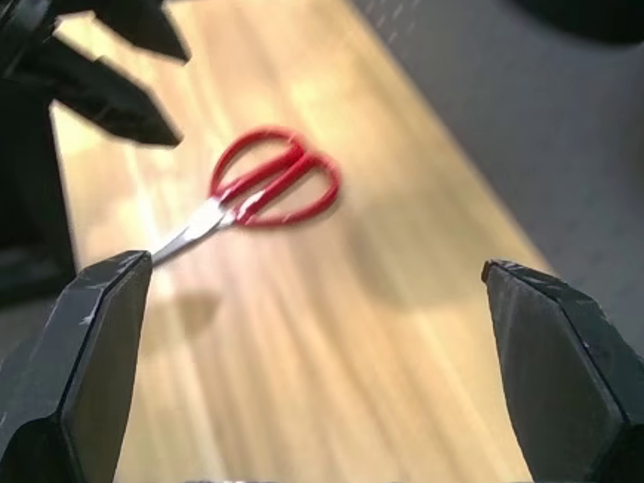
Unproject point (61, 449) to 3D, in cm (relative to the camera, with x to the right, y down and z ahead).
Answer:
(-3.6, 2.8, 7.7)

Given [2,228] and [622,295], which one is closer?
[622,295]

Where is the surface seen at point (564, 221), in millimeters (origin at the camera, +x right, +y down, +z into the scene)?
(147, -12, 370)

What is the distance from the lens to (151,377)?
0.318 metres

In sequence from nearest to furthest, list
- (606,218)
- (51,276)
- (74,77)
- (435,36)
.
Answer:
(74,77) < (606,218) < (435,36) < (51,276)

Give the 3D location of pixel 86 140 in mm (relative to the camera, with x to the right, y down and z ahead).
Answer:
(-176, -76, 424)

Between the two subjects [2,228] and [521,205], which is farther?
[2,228]

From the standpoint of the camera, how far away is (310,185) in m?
0.418

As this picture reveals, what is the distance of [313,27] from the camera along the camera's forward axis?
1.774ft

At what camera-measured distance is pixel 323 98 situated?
0.479 meters

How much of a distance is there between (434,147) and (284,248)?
15.2 cm

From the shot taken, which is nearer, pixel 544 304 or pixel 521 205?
pixel 544 304

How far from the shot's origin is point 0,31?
0.217 metres

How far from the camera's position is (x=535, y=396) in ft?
0.346

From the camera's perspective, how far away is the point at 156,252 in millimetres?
367

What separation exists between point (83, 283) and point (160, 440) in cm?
22.4

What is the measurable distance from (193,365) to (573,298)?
256 millimetres

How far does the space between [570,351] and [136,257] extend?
0.080m

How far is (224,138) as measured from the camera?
440mm

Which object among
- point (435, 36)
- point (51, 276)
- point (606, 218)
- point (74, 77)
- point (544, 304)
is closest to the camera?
point (544, 304)

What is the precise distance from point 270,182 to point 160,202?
0.076 meters

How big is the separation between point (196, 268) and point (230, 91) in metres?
0.178

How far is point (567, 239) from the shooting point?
0.373 meters
